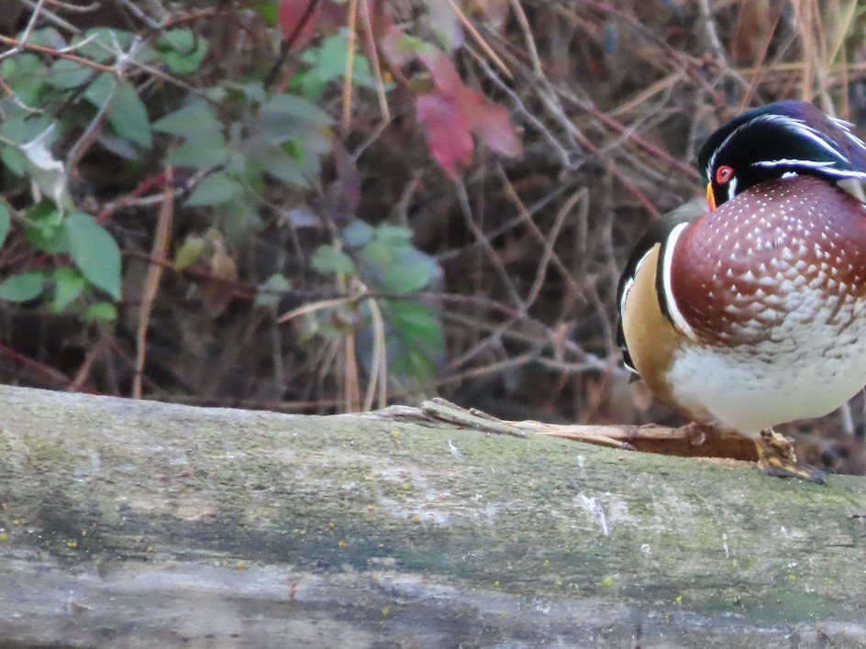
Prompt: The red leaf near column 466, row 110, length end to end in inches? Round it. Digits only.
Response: 3

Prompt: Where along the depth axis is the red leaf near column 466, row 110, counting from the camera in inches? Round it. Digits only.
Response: 41

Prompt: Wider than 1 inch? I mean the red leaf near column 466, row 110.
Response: yes

